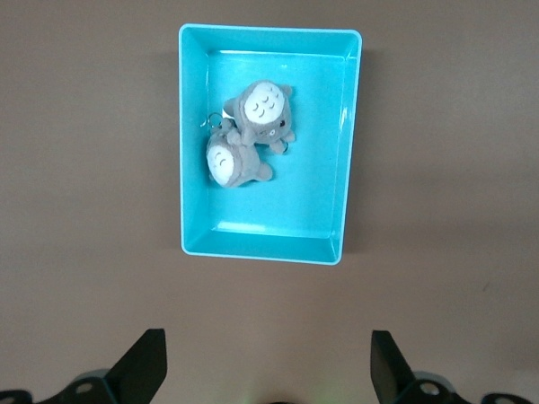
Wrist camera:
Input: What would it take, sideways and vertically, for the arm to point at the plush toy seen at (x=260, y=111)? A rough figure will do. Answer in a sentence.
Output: To face the plush toy seen at (x=260, y=111) head-on, the hand should translate 3 cm to the left and 19 cm up.
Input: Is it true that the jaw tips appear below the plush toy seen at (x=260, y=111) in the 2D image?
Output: Yes.
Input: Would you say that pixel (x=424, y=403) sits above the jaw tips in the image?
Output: No.
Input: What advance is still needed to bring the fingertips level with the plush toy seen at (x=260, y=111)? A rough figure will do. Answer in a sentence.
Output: The remaining forward travel before the fingers are even with the plush toy seen at (x=260, y=111) is 36 cm.
